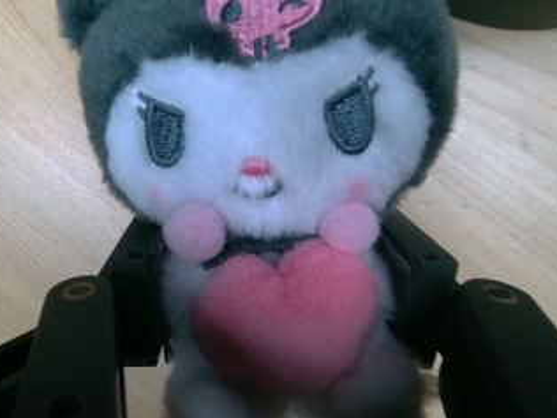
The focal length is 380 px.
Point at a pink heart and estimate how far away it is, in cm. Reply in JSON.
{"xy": [282, 318], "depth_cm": 6.4}
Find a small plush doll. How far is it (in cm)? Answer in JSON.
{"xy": [268, 104], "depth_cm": 6.2}
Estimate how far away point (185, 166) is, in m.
0.069
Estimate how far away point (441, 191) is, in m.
0.150
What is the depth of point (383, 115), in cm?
6.4
